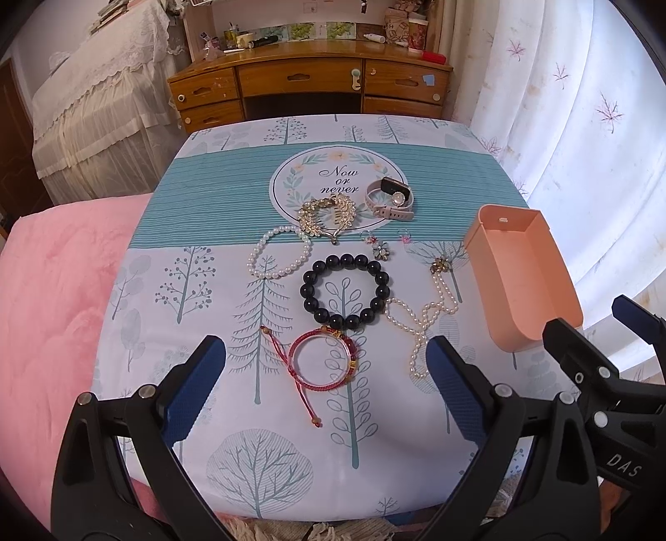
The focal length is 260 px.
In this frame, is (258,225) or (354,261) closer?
(354,261)

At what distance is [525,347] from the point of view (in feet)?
0.64

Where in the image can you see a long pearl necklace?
(424, 323)

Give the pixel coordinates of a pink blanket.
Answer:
(53, 300)

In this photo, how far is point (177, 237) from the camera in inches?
12.25

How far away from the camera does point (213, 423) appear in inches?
7.37

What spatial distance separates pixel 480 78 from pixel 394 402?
84.7 cm

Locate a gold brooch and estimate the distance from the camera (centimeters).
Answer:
[329,216], 32.1 centimeters

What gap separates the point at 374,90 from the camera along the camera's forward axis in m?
0.80

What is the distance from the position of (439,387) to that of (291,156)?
1.304 feet

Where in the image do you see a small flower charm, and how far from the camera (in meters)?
(381, 249), 0.284 meters

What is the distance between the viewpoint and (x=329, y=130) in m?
0.45

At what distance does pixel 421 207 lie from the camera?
1.070 feet

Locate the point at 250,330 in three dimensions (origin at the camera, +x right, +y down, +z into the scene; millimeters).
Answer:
(-75, 68, 240)

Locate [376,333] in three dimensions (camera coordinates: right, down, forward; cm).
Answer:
(4.8, 6.8, 23.5)

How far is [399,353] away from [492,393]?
0.545ft

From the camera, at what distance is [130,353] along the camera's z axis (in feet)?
0.72

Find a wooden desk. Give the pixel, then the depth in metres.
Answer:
(307,83), 0.801 metres

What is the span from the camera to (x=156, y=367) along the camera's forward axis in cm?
21.4

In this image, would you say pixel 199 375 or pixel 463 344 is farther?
pixel 463 344

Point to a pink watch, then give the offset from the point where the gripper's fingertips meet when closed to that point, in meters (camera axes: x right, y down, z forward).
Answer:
(389, 196), offset (0.088, -0.125, 0.208)

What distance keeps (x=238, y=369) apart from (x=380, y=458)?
15.5 centimetres

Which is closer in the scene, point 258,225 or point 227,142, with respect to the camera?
point 258,225
